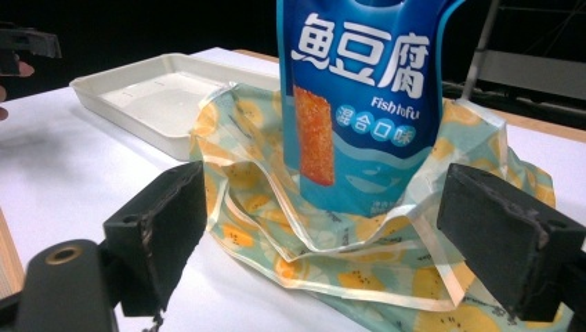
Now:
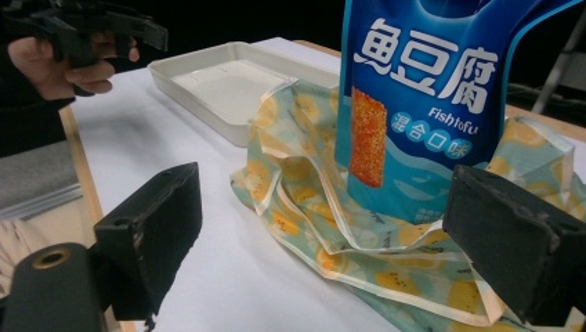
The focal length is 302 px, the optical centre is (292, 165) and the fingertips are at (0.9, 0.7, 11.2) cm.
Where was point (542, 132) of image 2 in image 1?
[476, 111]
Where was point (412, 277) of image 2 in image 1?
[375, 272]
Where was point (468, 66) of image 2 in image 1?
[403, 52]
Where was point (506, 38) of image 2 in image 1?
[434, 20]
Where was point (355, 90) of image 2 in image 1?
[297, 88]
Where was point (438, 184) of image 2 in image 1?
[389, 174]
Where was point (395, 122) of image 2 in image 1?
[340, 116]
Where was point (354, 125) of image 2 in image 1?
[299, 124]
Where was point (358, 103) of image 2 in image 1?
[301, 101]
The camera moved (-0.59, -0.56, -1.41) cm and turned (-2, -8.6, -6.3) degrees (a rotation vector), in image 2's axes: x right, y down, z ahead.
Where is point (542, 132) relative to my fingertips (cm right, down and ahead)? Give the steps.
In image 1: (476, 111)
Lens distortion: small
Without the rotation = (476, 111) rotated by (2, 8.6, 6.3) degrees = (553, 119)
Disparity in y = 119 − 132 = -13 px
Pixels from centre = 119 − 165 = -46 px
Depth = (focal length × move down − pixels from centre × move ahead) / disparity = (302 × (-0.56) − (-46) × (-1.41)) / (-13) = (-169.12 − 64.86) / (-13) = -233.98 / (-13) = 18.0 cm
Right of the camera ≈ 15.1 cm
Down from the camera ≈ -2.0 cm
Offset = (right, down, depth) − fingertips = (15.1, -2.0, 18.0) − (0.9, 0.7, 11.2) = (14.2, -2.7, 6.8) cm
Would closing now pinch that exact spot? no
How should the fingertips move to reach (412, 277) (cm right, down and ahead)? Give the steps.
In image 1: (375, 272)
Lens distortion: small
Without the rotation = (375, 272) rotated by (2, 8.6, 6.3) degrees = (412, 277)
Disparity in x = 412 − 412 = 0 px, too small to triangulate
Depth by eye ≈ 20.3 cm
Right of the camera = (x − centre x) × depth / focal length = (412 − 292) × 20.3 / 302 = 8.1 cm
Down from the camera = (y − centre y) × depth / focal length = (277 − 165) × 20.3 / 302 = 7.5 cm
Offset = (right, down, depth) − fingertips = (8.1, 7.5, 20.3) − (0.9, 0.7, 11.2) = (7.2, 6.8, 9.1) cm
Would closing now pinch that exact spot? no
